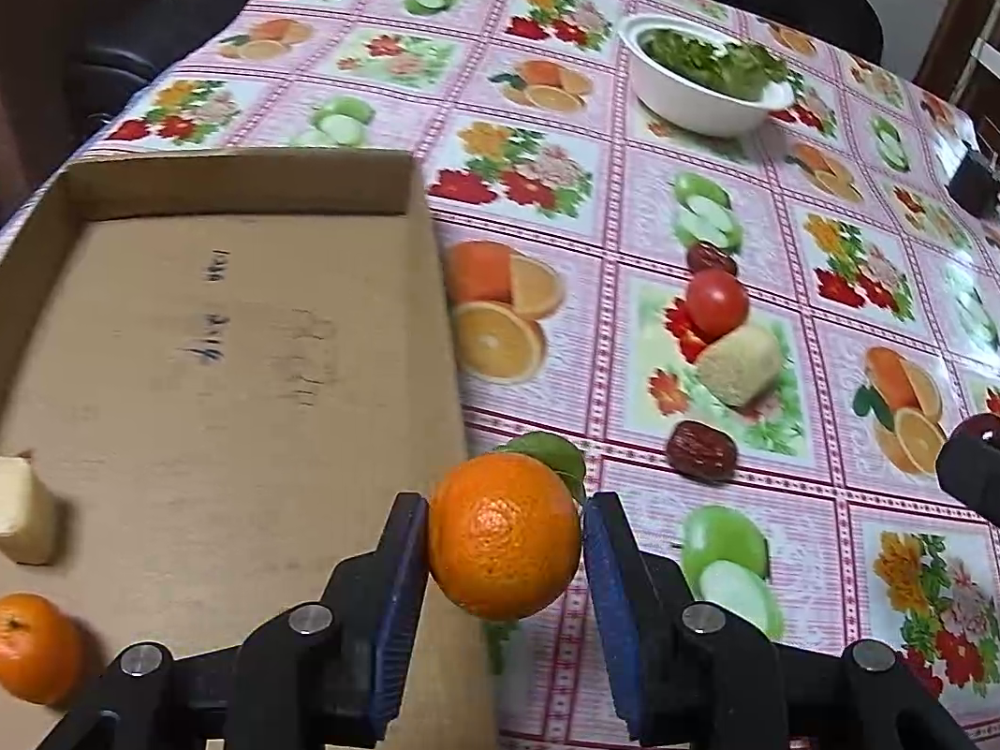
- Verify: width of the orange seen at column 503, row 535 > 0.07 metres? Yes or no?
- No.
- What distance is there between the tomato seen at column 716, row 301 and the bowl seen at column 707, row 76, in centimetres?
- Roughly 22.2 centimetres.
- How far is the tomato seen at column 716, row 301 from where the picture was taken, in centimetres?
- Roughly 26.6 centimetres.
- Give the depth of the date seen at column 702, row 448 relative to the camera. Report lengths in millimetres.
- Roughly 220 millimetres.
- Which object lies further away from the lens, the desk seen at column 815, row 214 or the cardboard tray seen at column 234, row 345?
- The desk.
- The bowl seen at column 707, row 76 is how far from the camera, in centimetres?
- Roughly 37.8 centimetres.
